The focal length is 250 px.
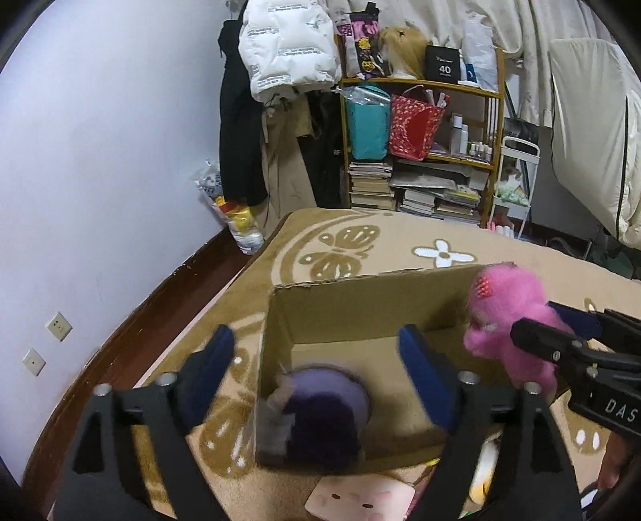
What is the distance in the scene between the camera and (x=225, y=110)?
80.5 centimetres

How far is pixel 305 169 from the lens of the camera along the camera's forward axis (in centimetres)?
102.5

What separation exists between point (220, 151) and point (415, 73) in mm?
880

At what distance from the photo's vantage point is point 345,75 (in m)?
0.812

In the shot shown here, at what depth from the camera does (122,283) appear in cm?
76.2

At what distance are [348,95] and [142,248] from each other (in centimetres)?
102.8

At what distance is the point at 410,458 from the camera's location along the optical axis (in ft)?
0.537

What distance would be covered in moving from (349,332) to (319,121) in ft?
3.506

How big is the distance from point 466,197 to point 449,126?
33.9 centimetres

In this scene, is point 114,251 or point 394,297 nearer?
point 394,297

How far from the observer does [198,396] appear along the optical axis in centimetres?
7.0

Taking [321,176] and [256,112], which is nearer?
[256,112]

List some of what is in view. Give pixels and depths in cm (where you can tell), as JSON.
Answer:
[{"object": "purple plush", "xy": [327, 417]}, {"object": "cluttered shelf", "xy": [424, 152], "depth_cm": 84.4}, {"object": "open cardboard box", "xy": [360, 304], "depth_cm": 22.6}, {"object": "toy", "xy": [508, 317]}]

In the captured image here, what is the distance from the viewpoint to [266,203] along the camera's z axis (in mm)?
1067

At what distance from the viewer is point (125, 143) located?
632mm

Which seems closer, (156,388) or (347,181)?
(156,388)

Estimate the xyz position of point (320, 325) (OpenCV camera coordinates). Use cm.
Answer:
(0.3, 6.6, 24.9)

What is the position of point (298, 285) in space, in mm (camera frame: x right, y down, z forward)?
(-16, 20, 206)
